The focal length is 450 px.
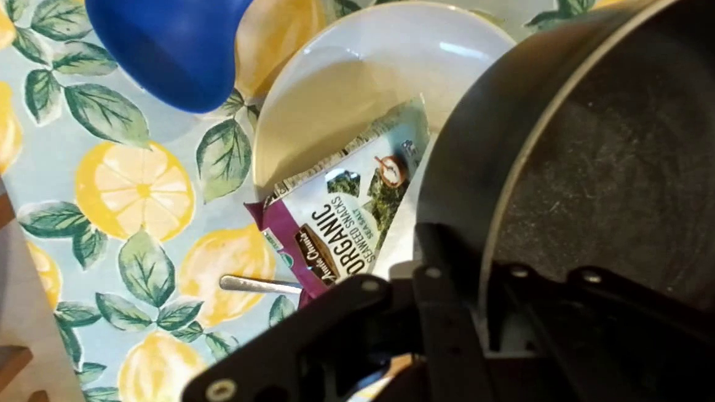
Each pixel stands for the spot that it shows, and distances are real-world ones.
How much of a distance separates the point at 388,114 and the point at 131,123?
17.2 cm

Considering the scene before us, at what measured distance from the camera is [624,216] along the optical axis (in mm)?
201

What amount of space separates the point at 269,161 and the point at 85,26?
13.7 centimetres

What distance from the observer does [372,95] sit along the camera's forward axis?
31.7 cm

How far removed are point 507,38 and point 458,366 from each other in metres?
0.271

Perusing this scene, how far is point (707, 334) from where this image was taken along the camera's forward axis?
0.098m

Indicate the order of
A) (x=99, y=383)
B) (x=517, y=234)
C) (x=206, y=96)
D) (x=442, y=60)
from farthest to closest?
(x=99, y=383) > (x=442, y=60) > (x=206, y=96) > (x=517, y=234)

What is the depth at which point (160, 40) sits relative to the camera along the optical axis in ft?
0.886

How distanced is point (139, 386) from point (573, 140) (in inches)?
14.00

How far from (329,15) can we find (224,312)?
0.232 meters

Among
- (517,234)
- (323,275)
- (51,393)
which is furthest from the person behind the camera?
(51,393)

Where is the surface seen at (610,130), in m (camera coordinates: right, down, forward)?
(0.107, -0.030, 0.189)

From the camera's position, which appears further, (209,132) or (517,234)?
(209,132)

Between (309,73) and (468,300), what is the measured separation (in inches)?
8.16

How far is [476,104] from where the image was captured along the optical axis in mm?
150

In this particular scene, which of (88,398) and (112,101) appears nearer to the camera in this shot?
(112,101)

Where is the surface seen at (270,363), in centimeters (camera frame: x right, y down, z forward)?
(-1.8, 3.3, 9.2)

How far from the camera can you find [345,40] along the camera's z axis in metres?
0.288

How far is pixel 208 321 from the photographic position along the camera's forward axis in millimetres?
351

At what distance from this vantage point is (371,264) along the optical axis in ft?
0.989

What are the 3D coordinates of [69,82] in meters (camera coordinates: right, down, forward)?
(-0.180, -0.075, 0.285)

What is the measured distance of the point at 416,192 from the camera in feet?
0.979

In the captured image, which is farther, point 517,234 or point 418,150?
point 418,150
